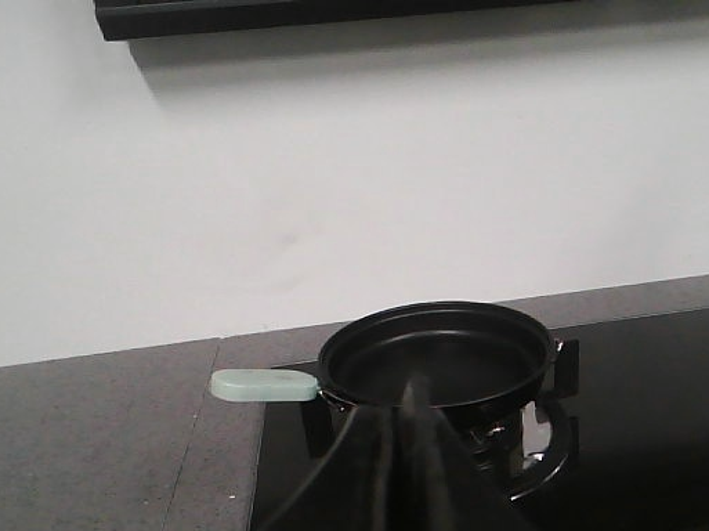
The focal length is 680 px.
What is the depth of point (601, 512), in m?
0.439
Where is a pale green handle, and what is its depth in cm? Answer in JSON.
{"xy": [242, 386], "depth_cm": 38.8}
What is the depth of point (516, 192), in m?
0.741
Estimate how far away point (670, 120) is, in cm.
72.8
